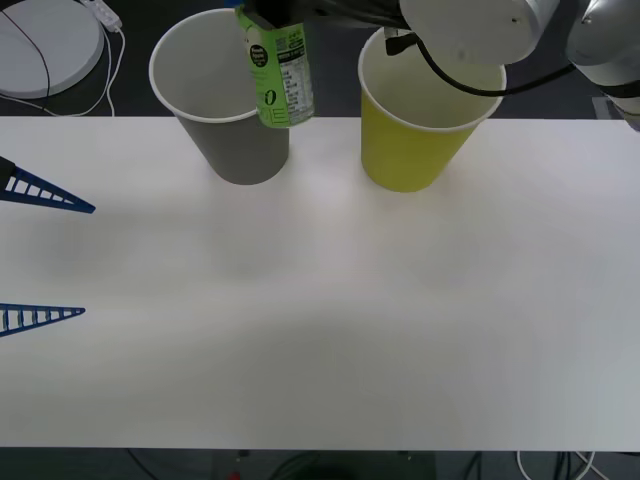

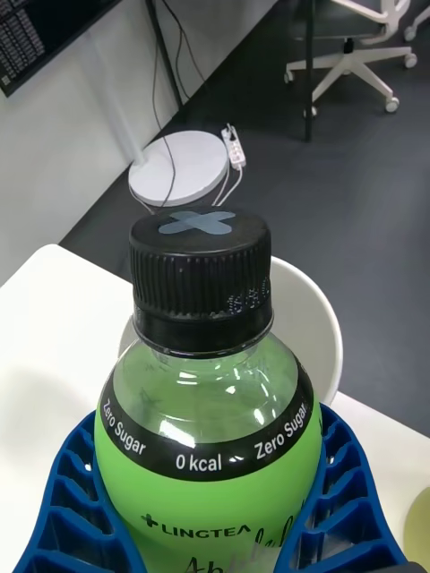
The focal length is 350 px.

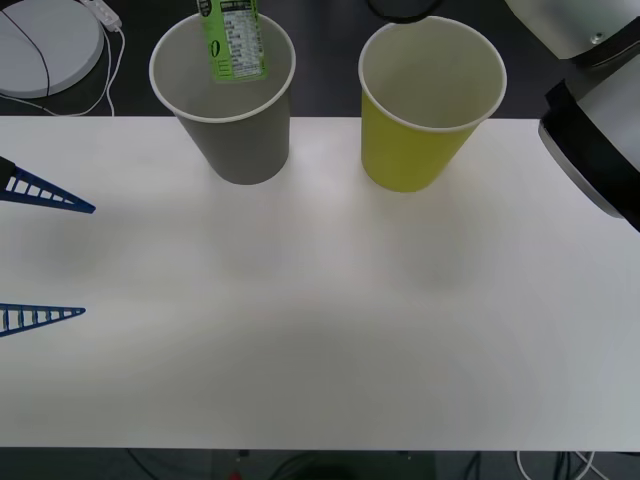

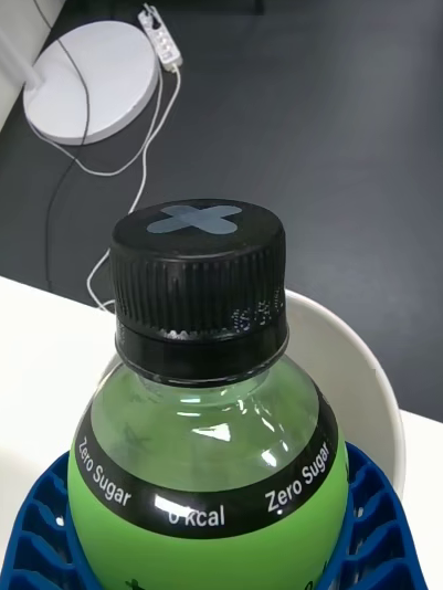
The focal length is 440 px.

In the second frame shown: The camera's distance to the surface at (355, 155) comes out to 1.7m.
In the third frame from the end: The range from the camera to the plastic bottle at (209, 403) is 0.1m.
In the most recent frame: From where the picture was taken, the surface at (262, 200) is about 1.4m away.
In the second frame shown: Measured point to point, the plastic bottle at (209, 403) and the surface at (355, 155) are 1.9m apart.
